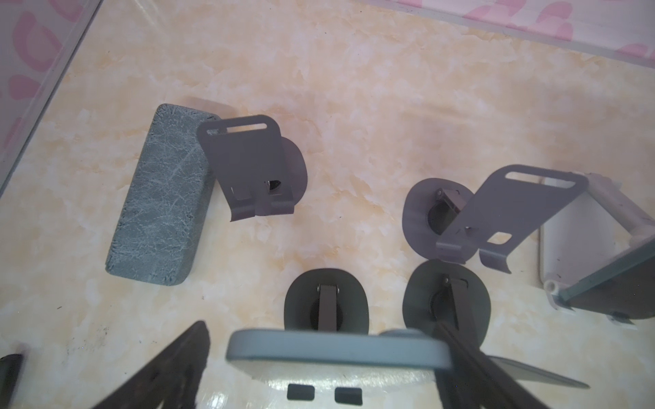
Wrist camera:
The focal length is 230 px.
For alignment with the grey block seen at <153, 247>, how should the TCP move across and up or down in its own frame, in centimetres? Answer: Left 15.0 cm, down 3.8 cm
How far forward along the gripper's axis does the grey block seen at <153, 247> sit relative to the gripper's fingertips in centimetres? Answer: 10.5 cm
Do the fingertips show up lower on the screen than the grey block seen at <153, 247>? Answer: Yes
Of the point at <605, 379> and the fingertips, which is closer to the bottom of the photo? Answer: The point at <605, 379>
